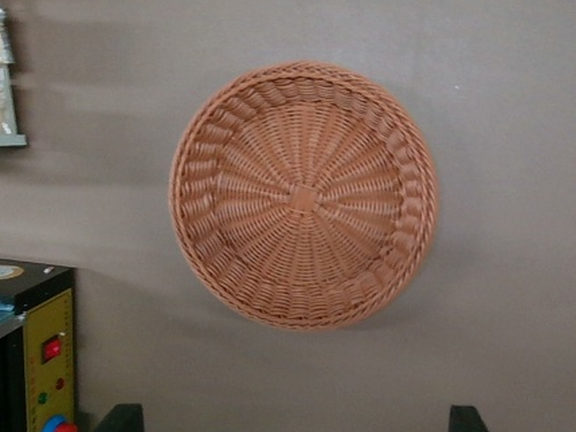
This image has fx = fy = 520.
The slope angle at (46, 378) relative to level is 90 deg.
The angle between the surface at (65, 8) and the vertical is 90 deg.
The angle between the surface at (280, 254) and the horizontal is 1 deg.
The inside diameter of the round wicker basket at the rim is 10.9 in.
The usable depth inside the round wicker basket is 1.8 in.
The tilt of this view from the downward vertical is 13 deg.
